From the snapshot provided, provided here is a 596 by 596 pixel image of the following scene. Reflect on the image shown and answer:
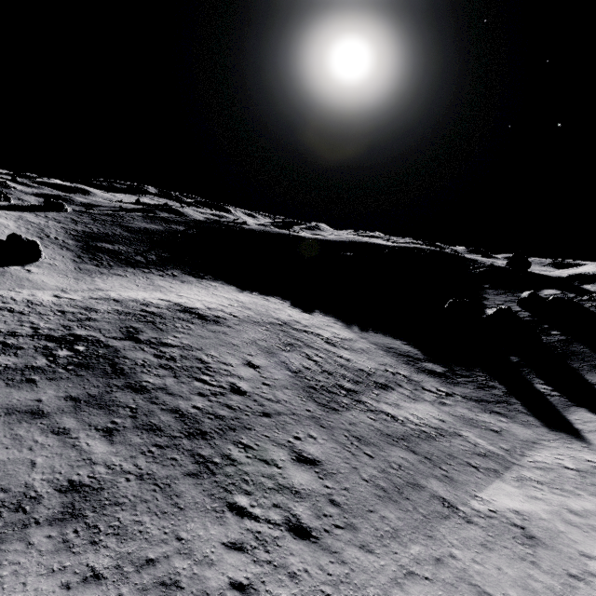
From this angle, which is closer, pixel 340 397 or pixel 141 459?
pixel 141 459

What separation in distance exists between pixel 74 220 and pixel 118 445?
2002 inches

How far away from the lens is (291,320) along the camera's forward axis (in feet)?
97.8

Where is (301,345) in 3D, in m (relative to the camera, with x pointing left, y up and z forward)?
(-0.27, -3.91, 24.31)

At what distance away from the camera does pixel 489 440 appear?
1745 cm

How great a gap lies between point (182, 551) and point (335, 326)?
24184 mm

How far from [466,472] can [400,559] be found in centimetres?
666

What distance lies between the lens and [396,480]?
13211mm

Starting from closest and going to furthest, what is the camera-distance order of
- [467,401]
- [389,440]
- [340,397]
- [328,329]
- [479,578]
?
[479,578] < [389,440] < [340,397] < [467,401] < [328,329]

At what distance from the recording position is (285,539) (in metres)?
9.80

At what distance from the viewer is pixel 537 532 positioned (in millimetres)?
11758

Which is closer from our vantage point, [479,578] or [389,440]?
[479,578]

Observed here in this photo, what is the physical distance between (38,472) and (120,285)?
24498 millimetres

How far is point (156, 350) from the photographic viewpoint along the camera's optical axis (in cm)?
1916

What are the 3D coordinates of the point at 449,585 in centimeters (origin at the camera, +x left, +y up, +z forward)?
(-478, -907, 941)

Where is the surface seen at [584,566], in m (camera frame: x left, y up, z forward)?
(-10.19, -9.56, 10.60)

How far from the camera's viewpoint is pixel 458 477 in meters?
14.2

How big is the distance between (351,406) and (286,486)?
7.12m

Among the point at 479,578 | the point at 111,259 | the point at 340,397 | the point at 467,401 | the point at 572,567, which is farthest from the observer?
the point at 111,259

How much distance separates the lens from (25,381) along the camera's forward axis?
14406 mm

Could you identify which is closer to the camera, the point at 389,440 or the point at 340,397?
the point at 389,440

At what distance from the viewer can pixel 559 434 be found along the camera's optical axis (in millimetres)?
18109

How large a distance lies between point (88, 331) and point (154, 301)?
26.9 feet
